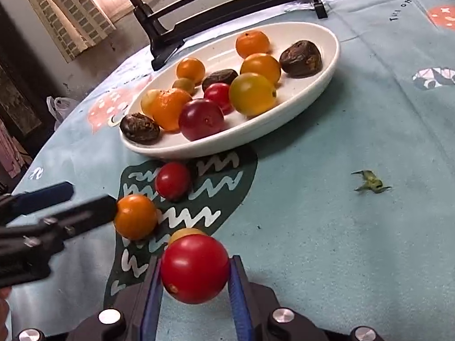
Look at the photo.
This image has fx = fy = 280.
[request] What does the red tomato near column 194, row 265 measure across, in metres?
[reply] ~0.028 metres
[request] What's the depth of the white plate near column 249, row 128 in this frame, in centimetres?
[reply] ~18.3 centimetres
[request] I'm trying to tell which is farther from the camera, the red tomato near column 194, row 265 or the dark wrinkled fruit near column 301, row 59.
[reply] The dark wrinkled fruit
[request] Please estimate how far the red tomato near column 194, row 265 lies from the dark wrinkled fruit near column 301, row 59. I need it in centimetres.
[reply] ~22.2 centimetres
